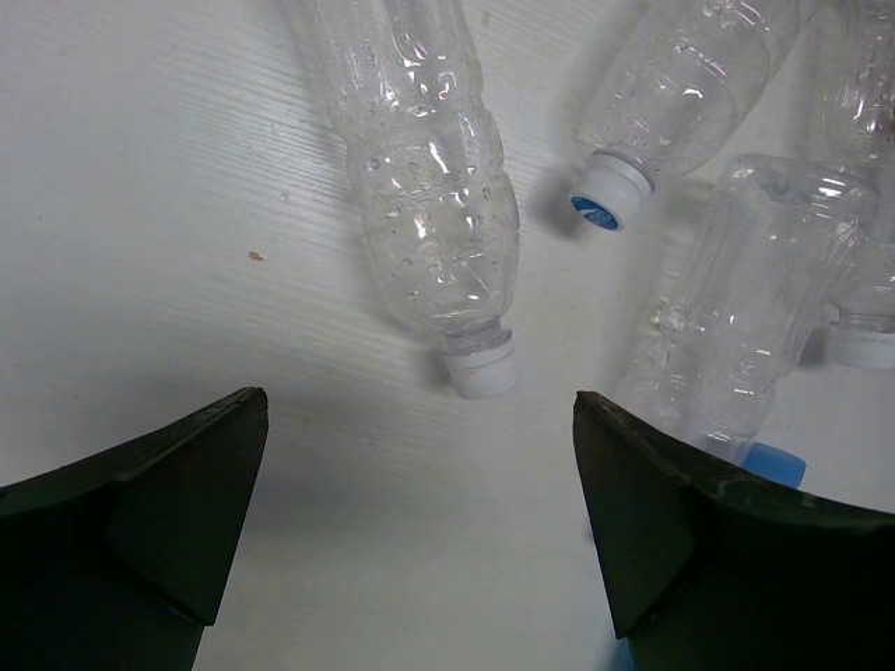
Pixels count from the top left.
**Question:** Tell me the along-axis distance from the gripper's tips to the white-capped bottle at x=427, y=182. Give it in centimeters. Roughly is fine.
**Answer:** 9

